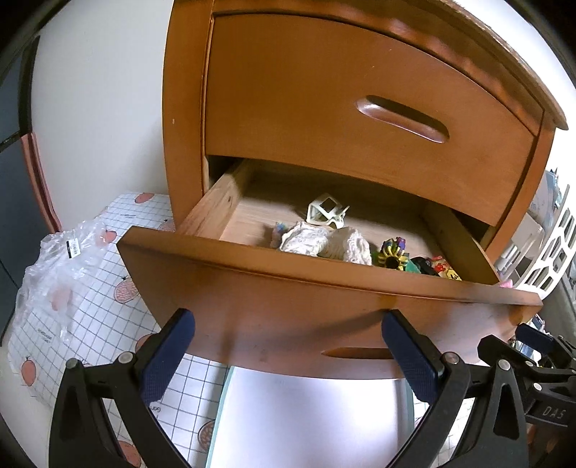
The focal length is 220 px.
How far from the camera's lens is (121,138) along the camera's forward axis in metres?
0.53

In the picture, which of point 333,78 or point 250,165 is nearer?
point 333,78

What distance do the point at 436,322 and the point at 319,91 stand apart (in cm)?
19.8

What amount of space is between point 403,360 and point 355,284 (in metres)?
0.04

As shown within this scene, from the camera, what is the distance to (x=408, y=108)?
15.2 centimetres

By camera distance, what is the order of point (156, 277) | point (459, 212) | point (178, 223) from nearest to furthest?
1. point (156, 277)
2. point (178, 223)
3. point (459, 212)

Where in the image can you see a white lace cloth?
(324, 241)

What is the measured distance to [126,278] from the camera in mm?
385

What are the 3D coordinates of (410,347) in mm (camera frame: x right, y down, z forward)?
(52, 42, 75)

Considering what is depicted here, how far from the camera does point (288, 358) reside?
6.04 inches

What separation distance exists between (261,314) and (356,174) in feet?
0.53

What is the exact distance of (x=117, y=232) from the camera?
48.3 cm

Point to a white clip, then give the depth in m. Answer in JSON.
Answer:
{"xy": [326, 214], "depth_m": 0.291}

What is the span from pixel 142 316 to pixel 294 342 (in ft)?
1.14

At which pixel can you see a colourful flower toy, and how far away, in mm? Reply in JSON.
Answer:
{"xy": [392, 252], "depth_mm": 241}

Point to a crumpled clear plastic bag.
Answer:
(61, 274)

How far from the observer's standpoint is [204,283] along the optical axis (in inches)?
4.09

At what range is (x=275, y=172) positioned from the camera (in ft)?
1.22

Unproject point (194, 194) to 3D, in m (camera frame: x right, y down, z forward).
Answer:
(-0.104, -0.059, 0.228)

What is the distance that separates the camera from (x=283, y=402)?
0.885ft

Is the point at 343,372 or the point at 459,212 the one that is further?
the point at 459,212
